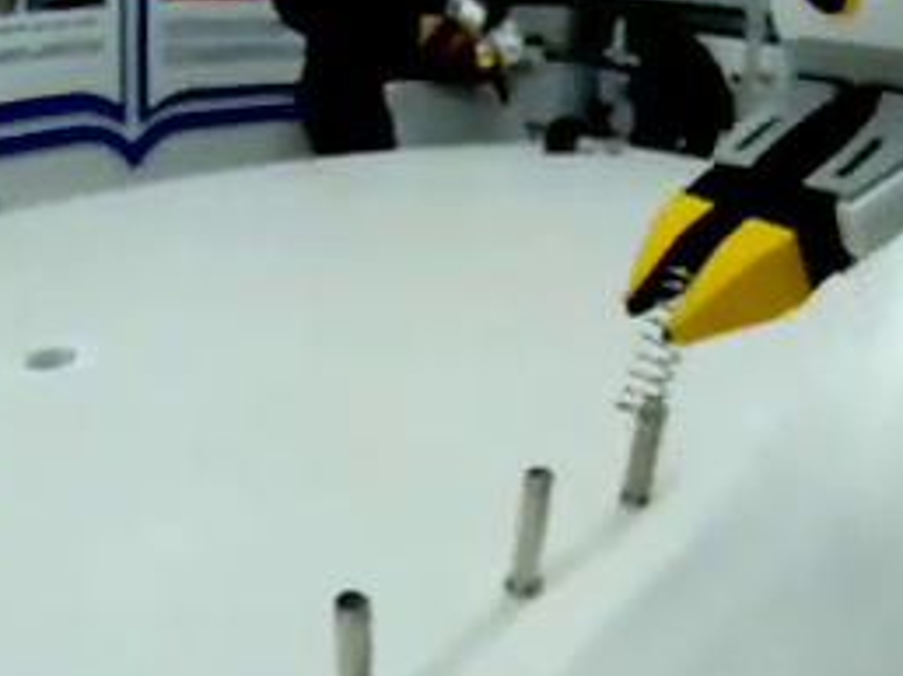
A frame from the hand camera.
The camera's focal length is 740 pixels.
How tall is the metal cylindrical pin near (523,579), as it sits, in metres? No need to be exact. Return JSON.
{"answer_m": 0.06}
